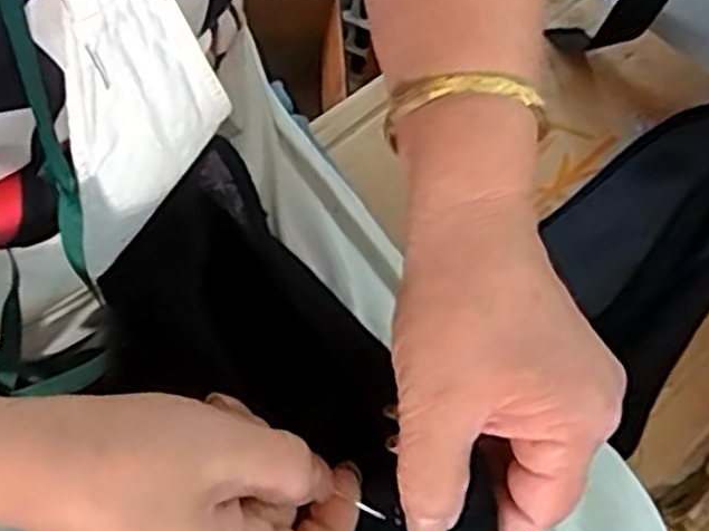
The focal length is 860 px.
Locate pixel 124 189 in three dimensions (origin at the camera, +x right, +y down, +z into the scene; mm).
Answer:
(-83, -27, 301)

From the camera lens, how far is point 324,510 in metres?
0.315

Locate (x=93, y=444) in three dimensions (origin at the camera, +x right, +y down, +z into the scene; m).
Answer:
(-0.083, 0.057, 0.264)

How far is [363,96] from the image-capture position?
66.4cm

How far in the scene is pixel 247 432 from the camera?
0.932 feet

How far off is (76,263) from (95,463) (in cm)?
7.2

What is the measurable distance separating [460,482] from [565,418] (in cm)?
4.2

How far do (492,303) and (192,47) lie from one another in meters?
0.127

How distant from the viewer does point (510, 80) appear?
307 mm

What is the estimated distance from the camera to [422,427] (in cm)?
28.2

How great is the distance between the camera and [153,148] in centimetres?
29.0

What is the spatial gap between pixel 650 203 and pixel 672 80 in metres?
0.171

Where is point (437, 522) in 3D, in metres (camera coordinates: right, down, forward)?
(0.028, 0.090, 0.300)

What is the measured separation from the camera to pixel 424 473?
288mm

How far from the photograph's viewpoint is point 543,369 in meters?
0.278

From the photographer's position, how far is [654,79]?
691mm
